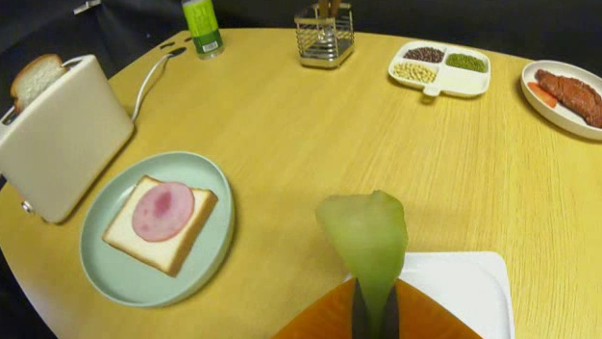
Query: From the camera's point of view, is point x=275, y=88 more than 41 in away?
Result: No
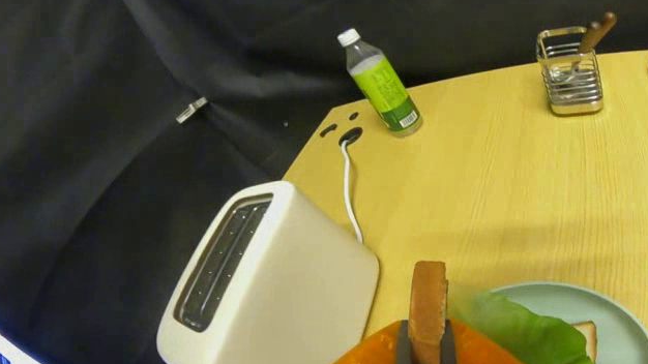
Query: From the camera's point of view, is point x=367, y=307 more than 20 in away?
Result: No
